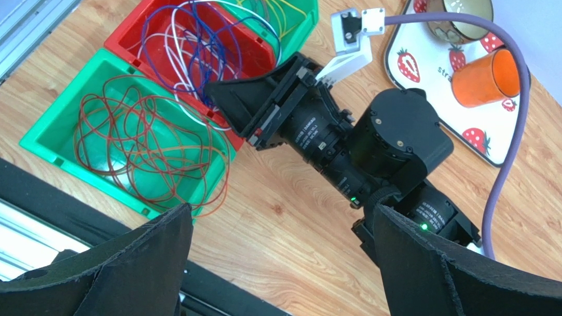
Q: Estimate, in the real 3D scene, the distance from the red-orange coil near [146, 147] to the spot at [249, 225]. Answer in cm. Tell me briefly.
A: approx 16.6 cm
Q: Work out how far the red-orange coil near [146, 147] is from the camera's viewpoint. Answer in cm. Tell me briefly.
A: 40.9 cm, roughly.
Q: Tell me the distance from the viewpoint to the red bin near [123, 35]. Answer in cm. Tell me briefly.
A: About 34.5 cm from the camera.
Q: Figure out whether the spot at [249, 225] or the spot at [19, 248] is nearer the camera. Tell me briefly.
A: Looks like the spot at [19, 248].
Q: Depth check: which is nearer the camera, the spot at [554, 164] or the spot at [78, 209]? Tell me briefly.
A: Pretty sure it's the spot at [78, 209].
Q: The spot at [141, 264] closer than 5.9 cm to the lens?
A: no
